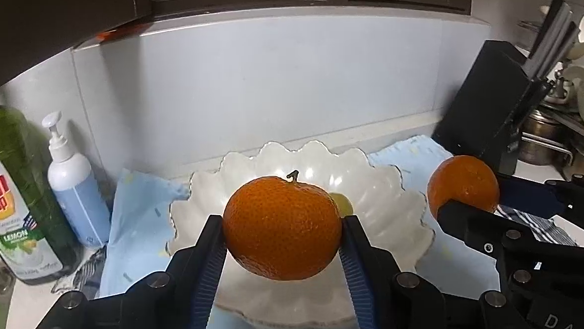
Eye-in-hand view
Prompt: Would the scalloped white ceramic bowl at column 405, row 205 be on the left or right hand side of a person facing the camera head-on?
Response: left

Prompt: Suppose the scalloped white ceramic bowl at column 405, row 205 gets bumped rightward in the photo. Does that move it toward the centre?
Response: no

